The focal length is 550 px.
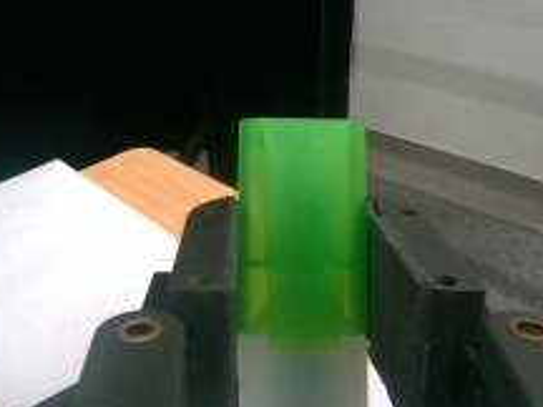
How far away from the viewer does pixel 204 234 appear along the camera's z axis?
92 mm

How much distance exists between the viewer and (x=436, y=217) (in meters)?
1.580

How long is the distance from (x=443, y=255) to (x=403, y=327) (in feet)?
0.042

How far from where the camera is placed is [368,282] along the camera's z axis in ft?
0.316

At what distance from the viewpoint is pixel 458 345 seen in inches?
2.96

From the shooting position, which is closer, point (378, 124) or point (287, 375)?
point (287, 375)

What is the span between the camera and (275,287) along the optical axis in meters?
0.095

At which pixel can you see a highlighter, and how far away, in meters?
[300,290], 0.095 meters

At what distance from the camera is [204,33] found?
1370 mm

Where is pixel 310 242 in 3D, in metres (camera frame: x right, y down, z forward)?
(0.007, 0.007, 0.096)

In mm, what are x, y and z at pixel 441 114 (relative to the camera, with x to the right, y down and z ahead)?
(519, -273, 1697)

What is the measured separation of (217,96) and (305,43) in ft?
0.971

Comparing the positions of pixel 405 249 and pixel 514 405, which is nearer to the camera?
pixel 514 405

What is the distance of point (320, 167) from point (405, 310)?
0.030 metres

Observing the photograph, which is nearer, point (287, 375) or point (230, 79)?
point (287, 375)

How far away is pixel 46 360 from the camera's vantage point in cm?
32.1

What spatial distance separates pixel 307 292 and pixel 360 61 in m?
1.804

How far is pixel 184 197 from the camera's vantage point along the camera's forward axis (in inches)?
20.09
